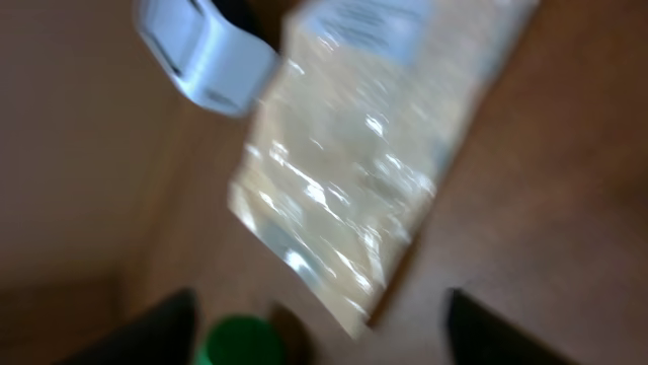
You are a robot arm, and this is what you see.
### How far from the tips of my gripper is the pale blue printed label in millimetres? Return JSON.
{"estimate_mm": 175}

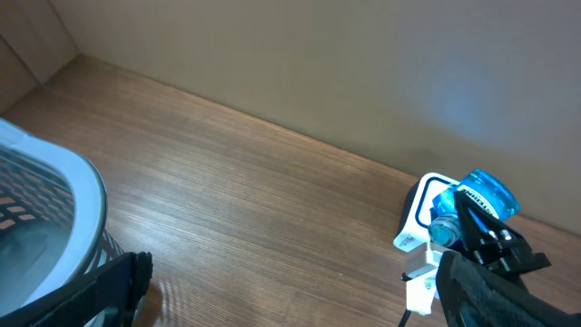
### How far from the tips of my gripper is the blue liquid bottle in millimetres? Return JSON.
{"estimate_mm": 378}

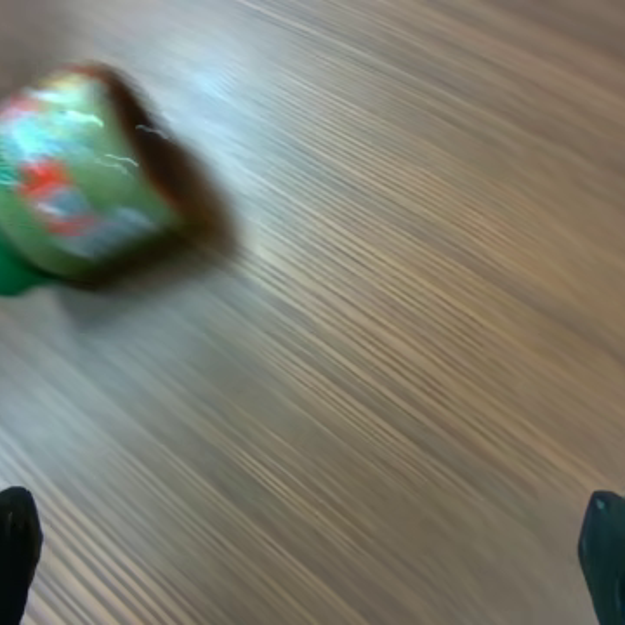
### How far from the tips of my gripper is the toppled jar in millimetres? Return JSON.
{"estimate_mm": 159}

